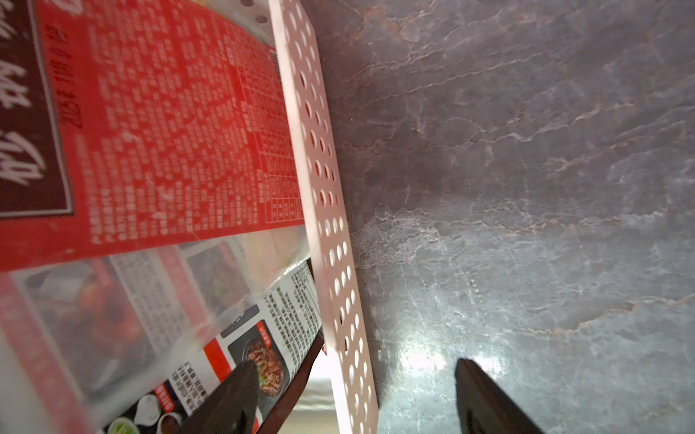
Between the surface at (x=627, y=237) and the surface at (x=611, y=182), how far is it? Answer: 3.1 centimetres
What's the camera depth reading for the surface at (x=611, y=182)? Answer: 15.8 centimetres
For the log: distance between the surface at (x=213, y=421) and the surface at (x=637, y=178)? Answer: 22.6 centimetres
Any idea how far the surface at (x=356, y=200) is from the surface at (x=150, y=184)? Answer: 13.3 centimetres
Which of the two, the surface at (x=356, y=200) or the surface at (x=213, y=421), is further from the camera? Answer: the surface at (x=356, y=200)
